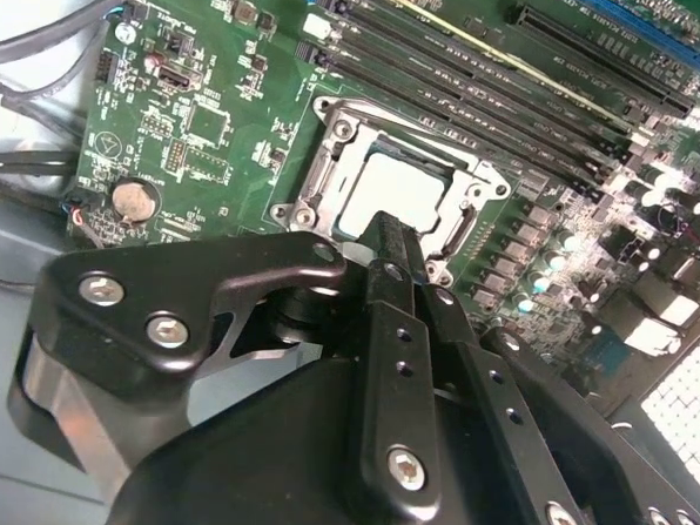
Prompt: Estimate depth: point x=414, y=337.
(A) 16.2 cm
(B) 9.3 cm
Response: B

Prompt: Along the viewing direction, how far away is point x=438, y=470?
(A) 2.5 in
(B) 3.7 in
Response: A

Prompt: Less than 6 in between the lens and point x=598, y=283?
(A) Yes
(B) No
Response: B

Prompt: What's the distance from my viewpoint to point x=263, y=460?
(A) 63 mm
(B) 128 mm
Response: A

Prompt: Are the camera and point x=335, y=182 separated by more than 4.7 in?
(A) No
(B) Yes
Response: B

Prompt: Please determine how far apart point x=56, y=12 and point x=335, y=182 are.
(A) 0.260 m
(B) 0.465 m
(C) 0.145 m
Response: C

